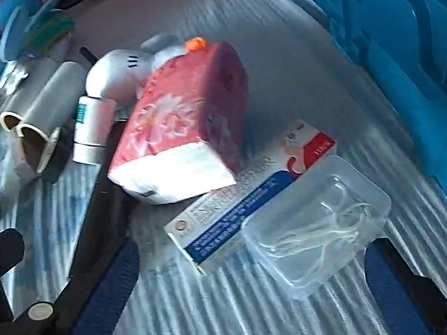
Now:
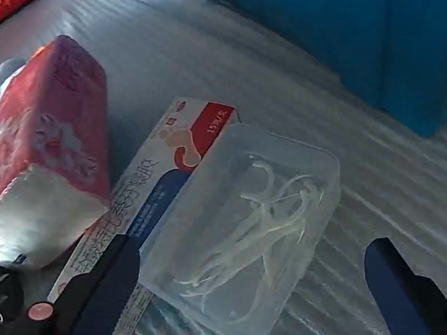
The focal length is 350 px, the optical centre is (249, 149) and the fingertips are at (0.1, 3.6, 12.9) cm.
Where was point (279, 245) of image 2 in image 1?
[335, 243]
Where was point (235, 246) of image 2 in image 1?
[307, 234]
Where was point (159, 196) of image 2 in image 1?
[270, 185]
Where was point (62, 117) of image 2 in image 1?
[222, 112]
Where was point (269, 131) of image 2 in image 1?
[353, 166]
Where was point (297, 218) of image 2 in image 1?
[352, 230]
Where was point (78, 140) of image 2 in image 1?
[229, 130]
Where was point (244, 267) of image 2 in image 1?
[308, 249]
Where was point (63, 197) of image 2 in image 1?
[211, 166]
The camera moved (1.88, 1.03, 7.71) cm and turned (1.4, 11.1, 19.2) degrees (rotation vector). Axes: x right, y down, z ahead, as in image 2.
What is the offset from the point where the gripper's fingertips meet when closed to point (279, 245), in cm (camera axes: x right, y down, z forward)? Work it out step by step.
Match in image 1: (335, 243)
Lens distortion: small
With the camera's turn undone = (335, 243) rotated by (-1.4, -11.1, -19.2) degrees = (293, 227)
Disparity in y = 227 - 245 = -18 px
Pixels from centre = 227 - 149 = 78 px
Depth = (focal length · move down - pixels from centre · move ahead) / disparity = (350 · 1.03 - 78 · 7.71) / (-18) = (360.5 - 601.38) / (-18) = -240.88 / (-18) = 13.4 cm
Right of the camera = (x - centre x) · depth / focal length = (279 - 249) · 13.4 / 350 = 1.1 cm
Down from the camera = (y - centre y) · depth / focal length = (245 - 149) · 13.4 / 350 = 3.7 cm
Offset = (right, down, depth) - fingertips = (1.1, 3.7, 13.4) - (0.1, 3.6, 12.9) = (1.0, 0.1, 0.5) cm
Would closing now pinch that exact spot? yes
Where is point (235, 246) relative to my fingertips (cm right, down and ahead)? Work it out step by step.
Match in image 1: (307, 234)
Lens distortion: too large to triangulate
Depth ≈ 14.4 cm
Right of the camera = (x - centre x) · depth / focal length = (235 - 249) · 14.4 / 350 = -0.6 cm
Down from the camera = (y - centre y) · depth / focal length = (246 - 149) · 14.4 / 350 = 4.0 cm
Offset = (right, down, depth) - fingertips = (-0.6, 4.0, 14.4) - (0.1, 3.6, 12.9) = (-0.7, 0.4, 1.5) cm
Would closing now pinch that exact spot? maybe
